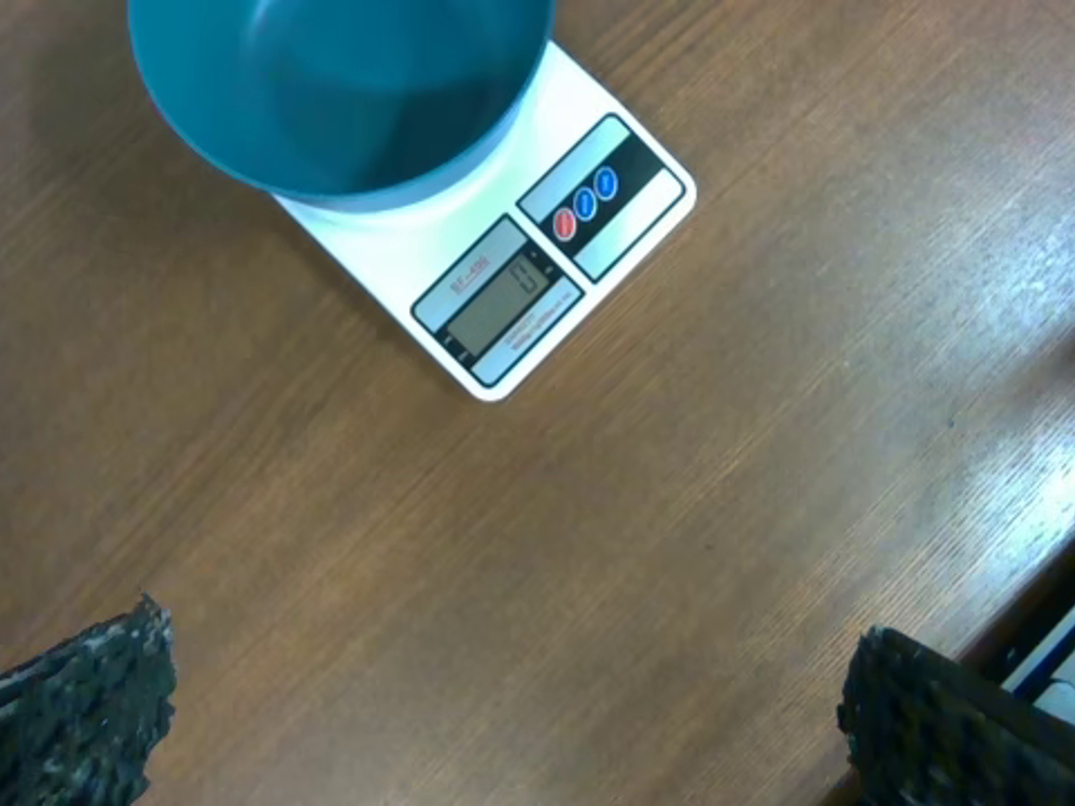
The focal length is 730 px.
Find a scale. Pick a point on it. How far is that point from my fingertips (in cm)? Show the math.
Where the fingertips would meet: pixel (514, 661), depth ≈ 9.5 cm
Scale: pixel (491, 260), depth ≈ 35.4 cm
Ahead = object depth - fingertip depth = 35.4 - 9.5 = 25.9 cm
Right of the fingertips ≈ -1.4 cm
Down from the fingertips ≈ -10.3 cm
Straight-line distance = sqrt(ahead^2 + right^2 + down^2) = sqrt(25.9^2 + (-1.4)^2 + (-10.3)^2) = 27.9 cm
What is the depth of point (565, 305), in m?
0.36
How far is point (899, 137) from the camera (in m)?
0.38
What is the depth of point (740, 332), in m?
0.37
